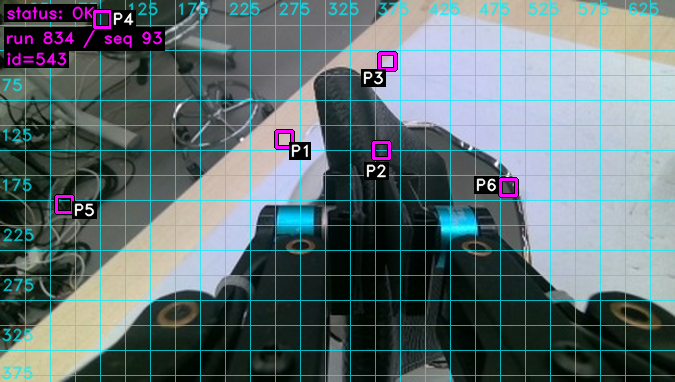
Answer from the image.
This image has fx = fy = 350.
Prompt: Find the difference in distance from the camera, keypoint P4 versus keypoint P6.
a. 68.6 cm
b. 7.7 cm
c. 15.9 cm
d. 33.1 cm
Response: a

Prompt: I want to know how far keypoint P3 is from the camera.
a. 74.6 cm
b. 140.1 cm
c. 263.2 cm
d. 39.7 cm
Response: d

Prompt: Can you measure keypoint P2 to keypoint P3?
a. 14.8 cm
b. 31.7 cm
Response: b

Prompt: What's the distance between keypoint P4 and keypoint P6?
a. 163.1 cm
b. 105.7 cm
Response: b

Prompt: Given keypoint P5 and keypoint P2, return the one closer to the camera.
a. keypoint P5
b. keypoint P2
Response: b

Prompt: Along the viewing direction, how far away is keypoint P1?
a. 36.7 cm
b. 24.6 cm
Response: a

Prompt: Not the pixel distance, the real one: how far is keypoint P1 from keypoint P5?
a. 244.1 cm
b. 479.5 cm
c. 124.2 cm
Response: c

